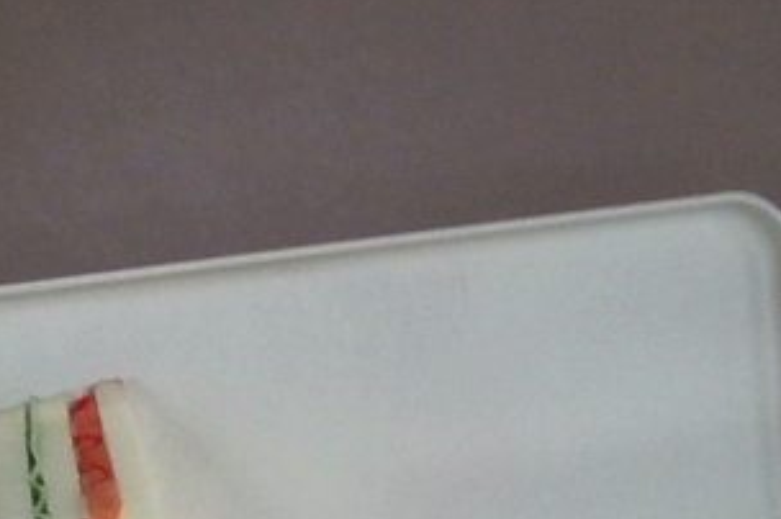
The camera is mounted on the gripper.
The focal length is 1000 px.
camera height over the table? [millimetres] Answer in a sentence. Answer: The lens's height over the table is 357 millimetres.
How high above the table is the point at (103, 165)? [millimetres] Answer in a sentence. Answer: Relative to the table, the height of the point at (103, 165) is 0 millimetres.
